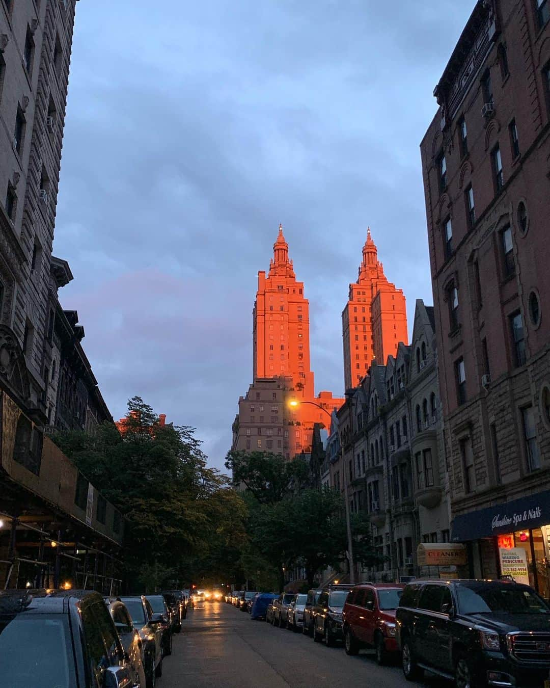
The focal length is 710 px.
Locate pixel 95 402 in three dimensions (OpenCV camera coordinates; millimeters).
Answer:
(-13718, 4456, 54062)

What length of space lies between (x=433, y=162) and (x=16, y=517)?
2930 centimetres

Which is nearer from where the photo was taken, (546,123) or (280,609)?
(546,123)

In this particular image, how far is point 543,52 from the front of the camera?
24391mm

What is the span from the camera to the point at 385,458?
1763 inches

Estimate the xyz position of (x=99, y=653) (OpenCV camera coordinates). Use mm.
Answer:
(-1414, 2494, 5703)

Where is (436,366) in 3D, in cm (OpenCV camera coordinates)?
(813, 112, 3569)

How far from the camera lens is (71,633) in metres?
5.33

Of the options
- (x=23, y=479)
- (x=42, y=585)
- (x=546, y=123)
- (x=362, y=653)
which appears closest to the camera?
(x=23, y=479)

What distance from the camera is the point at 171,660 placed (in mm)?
18203

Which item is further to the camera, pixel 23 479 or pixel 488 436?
pixel 488 436

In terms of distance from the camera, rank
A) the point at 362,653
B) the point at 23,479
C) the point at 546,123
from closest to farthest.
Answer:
the point at 23,479 → the point at 362,653 → the point at 546,123

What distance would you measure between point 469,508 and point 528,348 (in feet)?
26.3

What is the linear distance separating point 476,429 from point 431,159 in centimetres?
1458

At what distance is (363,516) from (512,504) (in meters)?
21.3

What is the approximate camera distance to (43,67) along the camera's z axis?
93.5ft

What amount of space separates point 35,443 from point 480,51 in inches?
1036

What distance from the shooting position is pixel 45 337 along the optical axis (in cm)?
3247

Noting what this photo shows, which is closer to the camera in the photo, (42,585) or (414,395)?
(42,585)

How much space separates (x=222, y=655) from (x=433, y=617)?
28.3 ft

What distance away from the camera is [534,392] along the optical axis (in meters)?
24.1

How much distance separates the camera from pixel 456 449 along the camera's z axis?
30938 mm

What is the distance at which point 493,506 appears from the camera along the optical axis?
85.8 feet
